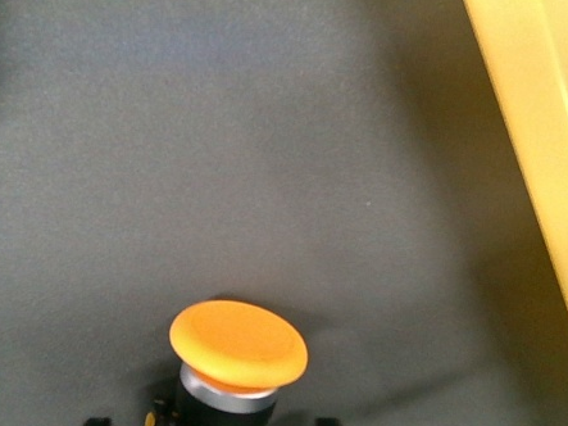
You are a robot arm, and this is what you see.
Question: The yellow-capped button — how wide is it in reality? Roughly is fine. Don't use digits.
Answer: Thirty-nine millimetres.

